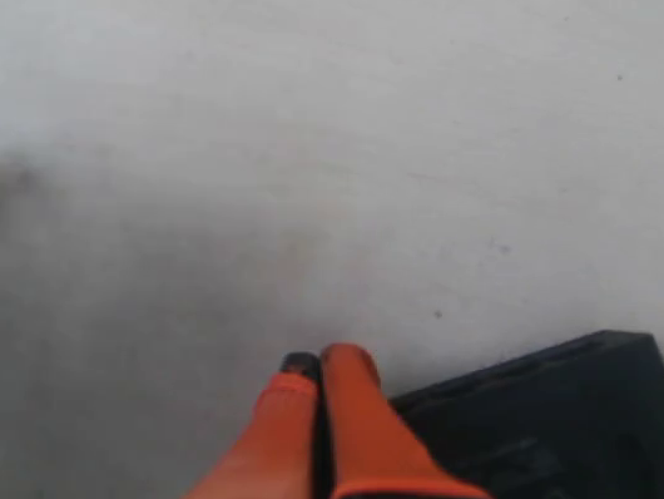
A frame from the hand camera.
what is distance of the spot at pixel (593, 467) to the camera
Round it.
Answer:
13 cm.
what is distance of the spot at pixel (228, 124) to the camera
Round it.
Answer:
17 cm.
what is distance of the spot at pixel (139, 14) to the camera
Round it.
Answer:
17 cm.
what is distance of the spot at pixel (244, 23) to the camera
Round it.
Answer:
17 cm.
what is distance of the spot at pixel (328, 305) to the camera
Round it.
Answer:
16 cm.
